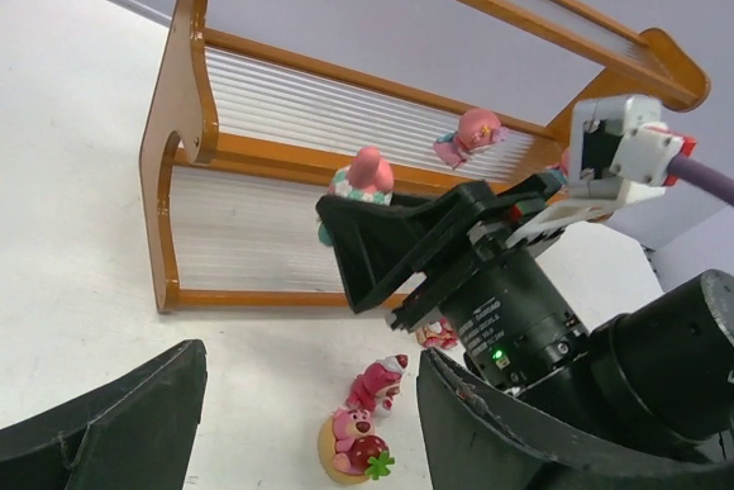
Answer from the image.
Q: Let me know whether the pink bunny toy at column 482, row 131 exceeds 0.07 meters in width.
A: No
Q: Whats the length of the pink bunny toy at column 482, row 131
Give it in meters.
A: 0.059
